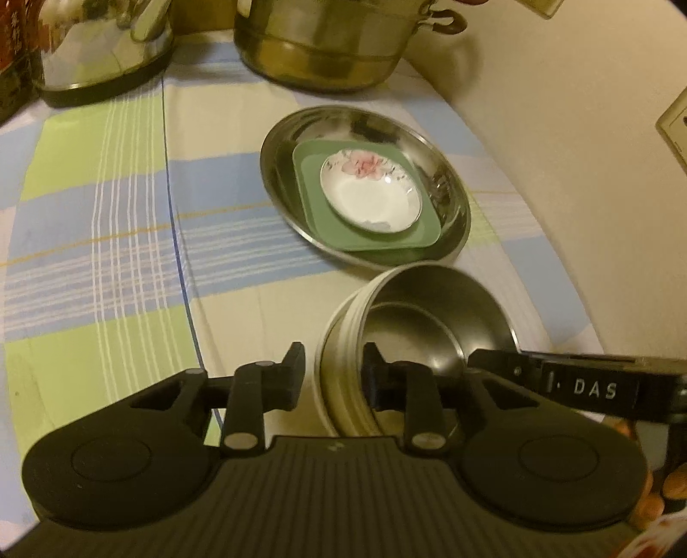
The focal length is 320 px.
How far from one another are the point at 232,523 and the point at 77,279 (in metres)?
0.26

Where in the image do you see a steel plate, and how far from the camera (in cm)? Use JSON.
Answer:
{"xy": [356, 124], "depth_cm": 33.9}

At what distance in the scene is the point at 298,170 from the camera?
29.8cm

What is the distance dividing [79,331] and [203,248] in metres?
0.12

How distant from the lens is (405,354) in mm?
193

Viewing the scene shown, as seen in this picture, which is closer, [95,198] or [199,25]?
[95,198]

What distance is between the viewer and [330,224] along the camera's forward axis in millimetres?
288

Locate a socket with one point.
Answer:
(674, 116)

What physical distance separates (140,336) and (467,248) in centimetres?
32.6

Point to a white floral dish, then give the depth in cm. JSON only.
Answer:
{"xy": [369, 197], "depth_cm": 31.6}

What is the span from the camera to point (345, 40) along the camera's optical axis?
0.31 metres

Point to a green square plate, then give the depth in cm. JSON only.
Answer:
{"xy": [387, 240], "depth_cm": 29.1}

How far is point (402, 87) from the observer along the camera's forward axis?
0.48 meters

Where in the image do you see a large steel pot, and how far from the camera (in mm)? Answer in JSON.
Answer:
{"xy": [327, 47], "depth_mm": 318}

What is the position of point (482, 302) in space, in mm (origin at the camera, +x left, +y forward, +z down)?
(-88, 178, 18)

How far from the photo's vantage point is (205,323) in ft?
0.72

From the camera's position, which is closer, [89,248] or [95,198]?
[89,248]

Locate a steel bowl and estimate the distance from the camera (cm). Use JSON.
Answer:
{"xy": [429, 308], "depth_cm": 19.5}

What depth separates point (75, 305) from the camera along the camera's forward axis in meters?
0.19

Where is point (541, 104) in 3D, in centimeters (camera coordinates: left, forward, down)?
(-30.7, 35.6, -25.1)

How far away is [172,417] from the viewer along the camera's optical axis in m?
0.06

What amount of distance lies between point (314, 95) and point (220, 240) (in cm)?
26.3

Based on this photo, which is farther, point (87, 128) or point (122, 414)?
point (87, 128)
